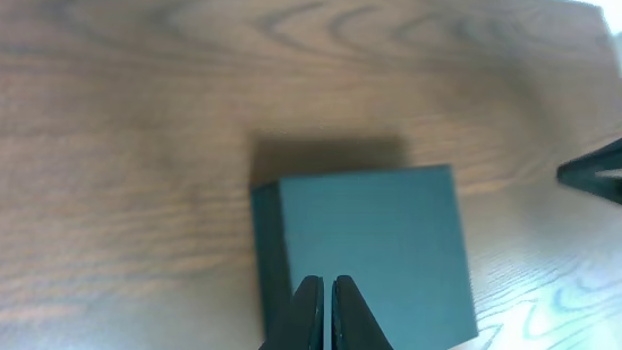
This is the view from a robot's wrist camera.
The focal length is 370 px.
Are the camera and the spot at (315, 24) separated by more than 22cm?

yep

distance camera the spot at (231, 182)
Answer in centimeters.

37.0cm

What's the depth of the spot at (445, 280) in this frame (centimeters)?

36.9cm

Which sits closer to the camera, the spot at (74, 302) or the spot at (423, 0), in this frame?

the spot at (74, 302)

Can you tell how far the spot at (215, 327) is from the camera (centimeters)?

34.3cm

distance camera the spot at (597, 280)
Answer in centimeters.

63.9cm

Estimate the distance that separates the spot at (231, 182) and the spot at (597, 280). Answer in centimeters.

67.7cm

